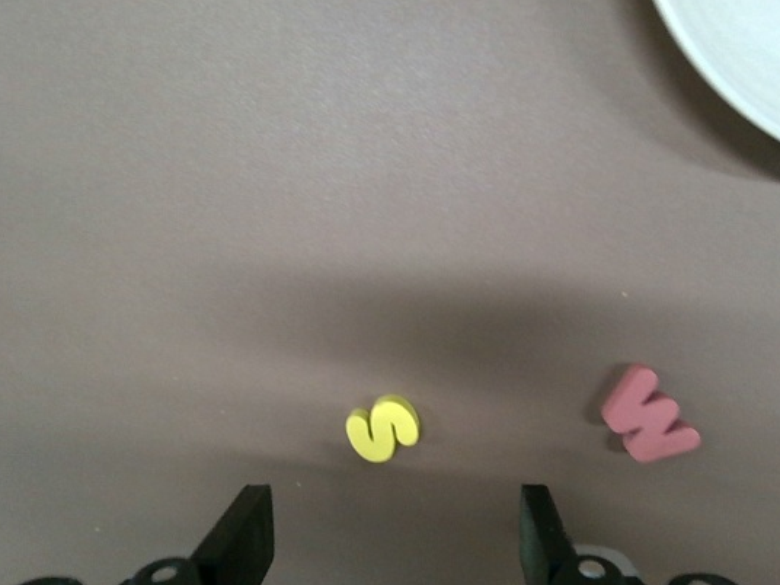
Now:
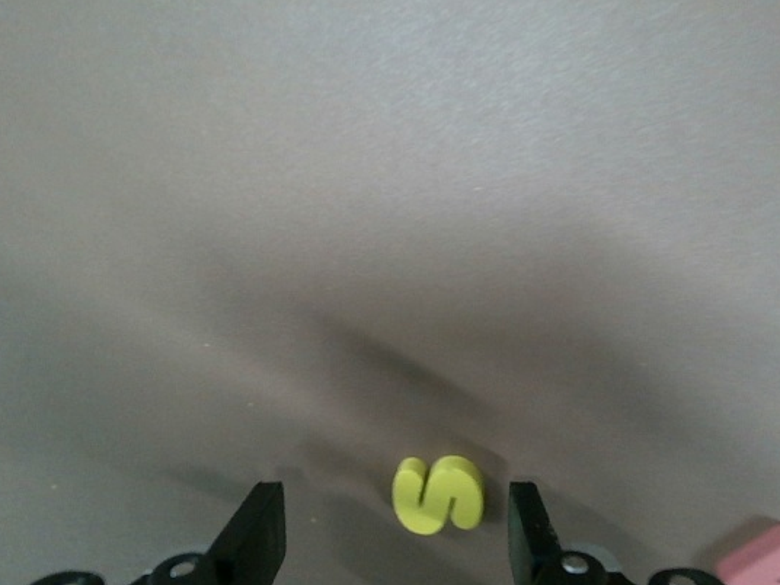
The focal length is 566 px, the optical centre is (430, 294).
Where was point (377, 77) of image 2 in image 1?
[237, 144]
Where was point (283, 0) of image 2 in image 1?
[154, 113]
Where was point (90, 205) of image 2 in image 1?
[65, 301]
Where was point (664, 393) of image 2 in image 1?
[515, 298]
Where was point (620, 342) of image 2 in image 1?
[471, 272]
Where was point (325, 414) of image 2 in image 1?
[283, 396]
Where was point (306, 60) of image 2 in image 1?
[184, 148]
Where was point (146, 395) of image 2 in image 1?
[148, 428]
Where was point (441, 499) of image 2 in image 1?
[385, 430]
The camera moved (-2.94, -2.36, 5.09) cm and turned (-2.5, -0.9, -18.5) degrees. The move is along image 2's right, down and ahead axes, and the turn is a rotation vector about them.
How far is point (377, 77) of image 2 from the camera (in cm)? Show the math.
Same point in image 1: (237, 144)
Lens distortion: small
With the camera's turn undone = (237, 144) rotated by (2.5, 0.9, 18.5) degrees = (306, 65)
Parallax in x = 306 − 377 = -71 px
Pixels from centre = 306 − 430 = -124 px
Depth = (focal length × move right − pixels from centre × move ahead) / parallax = (566 × (-2.94) − (-124) × 5.09) / (-71) = (-1664.04 − (-631.16)) / (-71) = -1032.88 / (-71) = 14.5 cm
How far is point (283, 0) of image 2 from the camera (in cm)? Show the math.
Same point in image 1: (154, 113)
Lens distortion: small
With the camera's turn undone = (154, 113) rotated by (2.5, 0.9, 18.5) degrees = (236, 9)
Parallax in x = 236 − 283 = -47 px
Pixels from centre = 236 − 430 = -194 px
Depth = (focal length × move right − pixels from centre × move ahead) / parallax = (566 × (-2.94) − (-194) × 5.09) / (-47) = (-1664.04 − (-987.46)) / (-47) = -676.58 / (-47) = 14.4 cm
